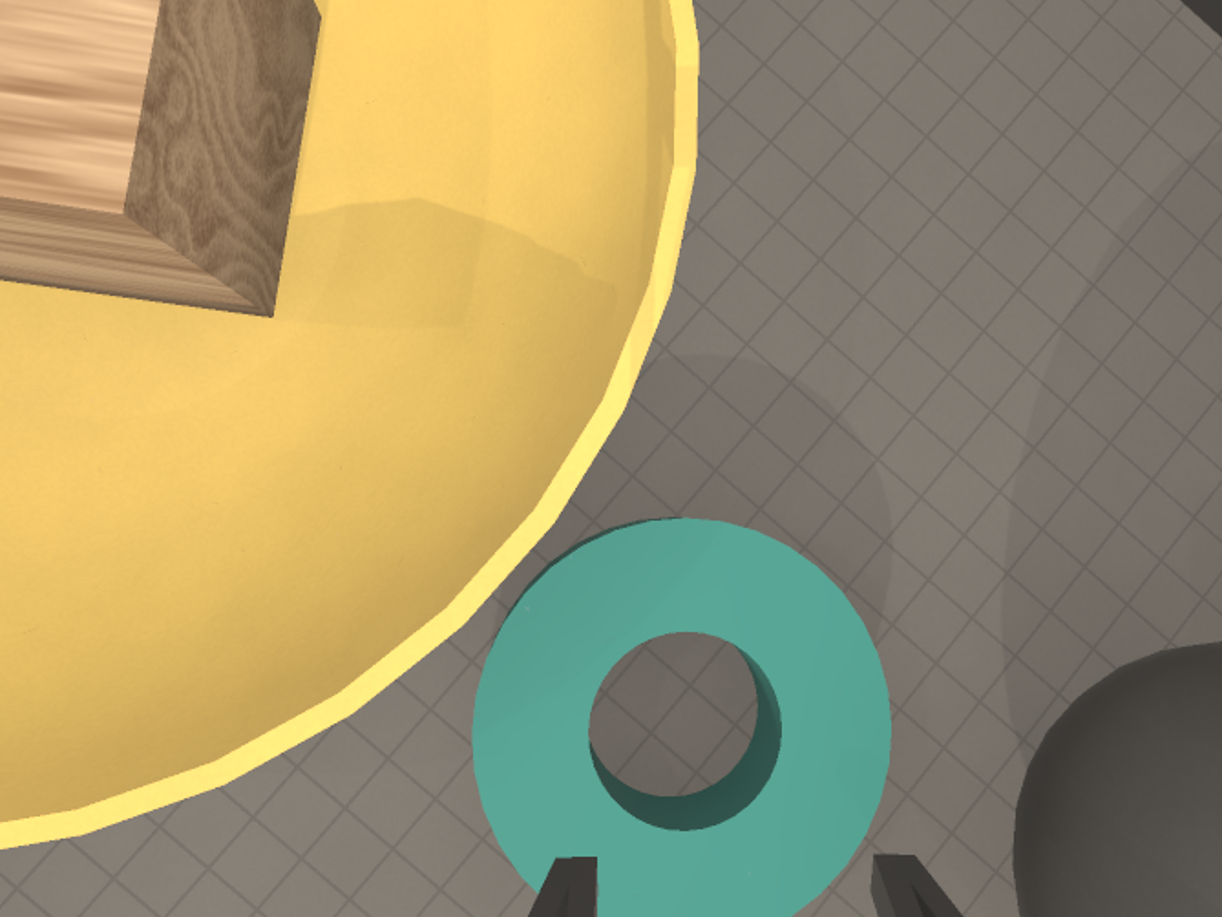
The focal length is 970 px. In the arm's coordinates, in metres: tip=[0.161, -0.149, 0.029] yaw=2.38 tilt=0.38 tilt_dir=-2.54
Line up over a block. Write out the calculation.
Block: at (147, 115)
Going straight down, the gripper lands at: (647, 700)
Offset right in the picture: about -0.065 m
Offset up in the picture: about 0.081 m
Picture right, in the arm's axes = (cos(yaw), sin(yaw)) = (cos(2.38), sin(2.38)) = (-0.724, 0.690)
Picture up, in the arm's axes = (-sin(yaw), cos(yaw)) = (-0.690, -0.724)
Move = offset right * picture right + offset up * picture up = -0.065 * (-0.724, 0.690) + 0.081 * (-0.690, -0.724) = (-0.009, -0.103) m
Target = tip + move = (0.161, -0.149) + (-0.009, -0.103) = (0.152, -0.252) m
Distance to move = sqrt((-0.009)^2 + (-0.103)^2) = 0.103 m
Lined up before the move (within 0.02 m)? 0.103 >= 0.02, so no
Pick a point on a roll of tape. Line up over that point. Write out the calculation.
Roll of tape: at (731, 824)
Going straight down, the gripper lands at: (647, 700)
Offset right in the picture: about 0.012 m
Offset up in the picture: about -0.016 m
Picture right, in the arm's axes = (cos(yaw), sin(yaw)) = (cos(2.38), sin(2.38)) = (-0.724, 0.690)
Picture up, in the arm's axes = (-sin(yaw), cos(yaw)) = (-0.690, -0.724)
Move = offset right * picture right + offset up * picture up = 0.012 * (-0.724, 0.690) + (-0.016) * (-0.690, -0.724) = (0.002, 0.020) m
Target = tip + move = (0.161, -0.149) + (0.002, 0.020) = (0.163, -0.129) m
Distance to move = sqrt(0.002^2 + 0.020^2) = 0.02010 m
Lined up before the move (within 0.02 m)? 0.02010 >= 0.02, so no
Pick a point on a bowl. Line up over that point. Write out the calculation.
Bowl: at (373, 399)
Going straight down, the gripper lands at: (647, 700)
Offset right in the picture: about -0.048 m
Offset up in the picture: about 0.054 m
Picture right, in the arm's axes = (cos(yaw), sin(yaw)) = (cos(2.38), sin(2.38)) = (-0.724, 0.690)
Picture up, in the arm's axes = (-sin(yaw), cos(yaw)) = (-0.690, -0.724)
Move = offset right * picture right + offset up * picture up = -0.048 * (-0.724, 0.690) + 0.054 * (-0.690, -0.724) = (-0.003, -0.072) m
Target = tip + move = (0.161, -0.149) + (-0.003, -0.072) = (0.158, -0.221) m
Distance to move = sqrt((-0.003)^2 + (-0.072)^2) = 0.072 m
Lined up before the move (within 0.02 m)? 0.072 >= 0.02, so no
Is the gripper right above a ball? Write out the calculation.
Ball: at (1169, 795)
Going straight down, the gripper lands at: (647, 700)
Offset right in the picture: about 0.065 m
Offset up in the picture: about -0.003 m
Picture right, in the arm's axes = (cos(yaw), sin(yaw)) = (cos(2.38), sin(2.38)) = (-0.724, 0.690)
Picture up, in the arm's axes = (-sin(yaw), cos(yaw)) = (-0.690, -0.724)
Move = offset right * picture right + offset up * picture up = 0.065 * (-0.724, 0.690) + (-0.003) * (-0.690, -0.724) = (-0.045, 0.047) m
Target = tip + move = (0.161, -0.149) + (-0.045, 0.047) = (0.116, -0.102) m
Distance to move = sqrt((-0.045)^2 + 0.047^2) = 0.065 m
Lined up (within 0.02 m)? 0.065 >= 0.02, so no
